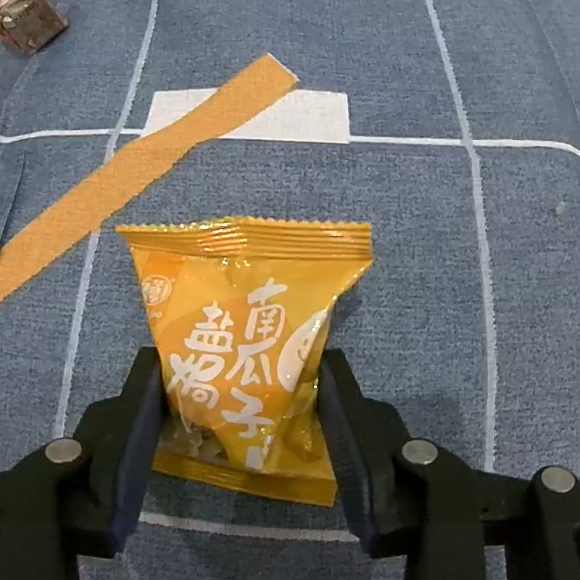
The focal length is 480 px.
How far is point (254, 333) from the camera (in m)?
0.109
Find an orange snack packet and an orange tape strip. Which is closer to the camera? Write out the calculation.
Orange snack packet: at (247, 342), depth ≈ 10.9 cm
Orange tape strip: at (137, 180), depth ≈ 15.9 cm
Compare the depths: 10.9 < 15.9
Closer to the camera: orange snack packet
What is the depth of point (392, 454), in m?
0.076
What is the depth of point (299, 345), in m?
0.105
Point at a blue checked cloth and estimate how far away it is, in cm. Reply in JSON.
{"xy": [556, 47], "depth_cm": 16.9}
